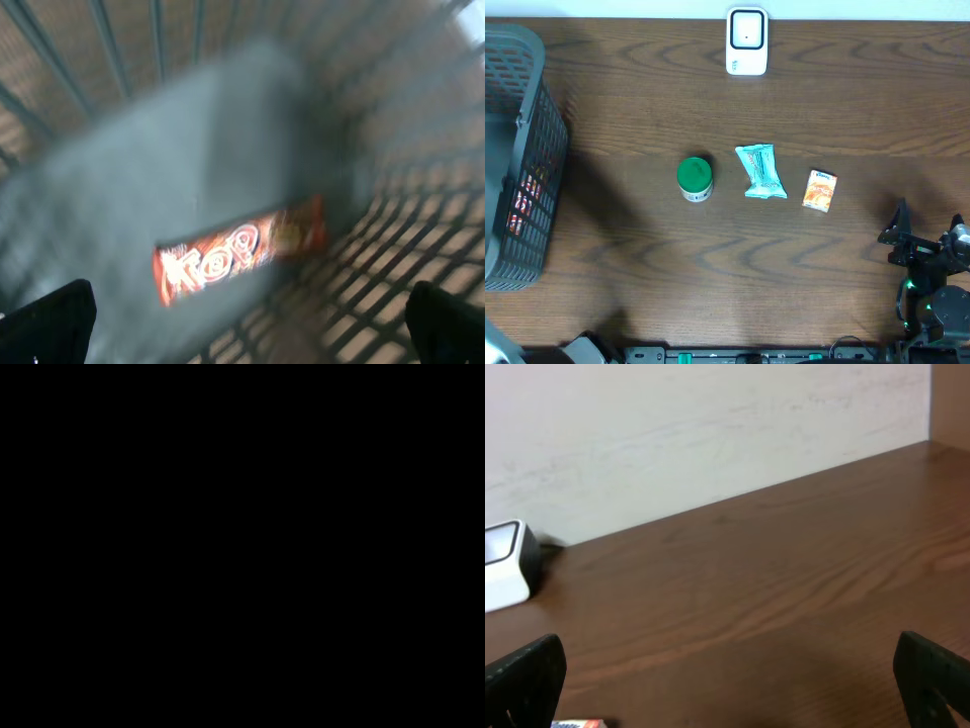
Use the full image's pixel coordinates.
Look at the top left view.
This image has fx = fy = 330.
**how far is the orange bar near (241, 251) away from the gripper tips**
22.3 centimetres

